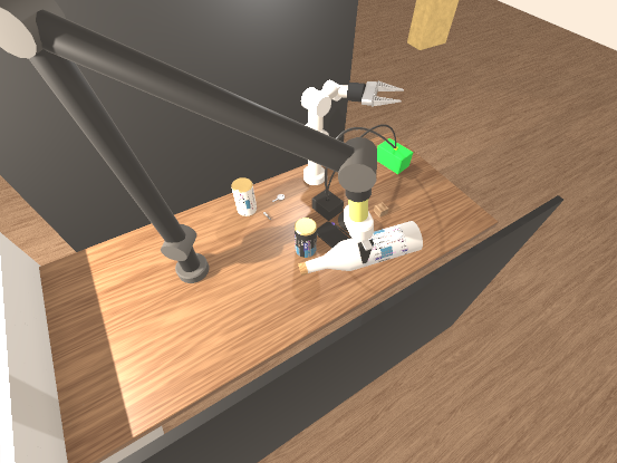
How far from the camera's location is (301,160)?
69.84 inches

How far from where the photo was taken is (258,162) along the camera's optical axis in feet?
5.346

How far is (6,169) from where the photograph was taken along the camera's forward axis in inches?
43.67

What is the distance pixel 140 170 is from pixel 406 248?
23.92 inches

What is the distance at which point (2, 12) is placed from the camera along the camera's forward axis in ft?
1.465

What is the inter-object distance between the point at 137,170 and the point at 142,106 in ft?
2.060

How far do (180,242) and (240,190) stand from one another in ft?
0.882

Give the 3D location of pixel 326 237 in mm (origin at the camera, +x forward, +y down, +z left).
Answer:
(1074, 18, -60)

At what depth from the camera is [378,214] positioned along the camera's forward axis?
113.2 cm

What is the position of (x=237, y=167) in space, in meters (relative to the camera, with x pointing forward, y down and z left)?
(1.586, -0.301, 0.333)

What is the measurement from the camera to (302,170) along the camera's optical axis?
128.2cm

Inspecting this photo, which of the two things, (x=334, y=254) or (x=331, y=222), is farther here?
(x=331, y=222)

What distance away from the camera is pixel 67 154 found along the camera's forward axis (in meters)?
1.171

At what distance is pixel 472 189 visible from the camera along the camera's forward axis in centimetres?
224.6

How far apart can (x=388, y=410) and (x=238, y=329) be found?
0.907 meters

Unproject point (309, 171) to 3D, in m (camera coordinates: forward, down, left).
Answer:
(1.205, -0.219, -0.007)

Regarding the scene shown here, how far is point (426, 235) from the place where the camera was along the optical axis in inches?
42.81

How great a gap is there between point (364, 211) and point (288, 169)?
115.7 cm

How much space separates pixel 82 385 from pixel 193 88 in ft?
2.463
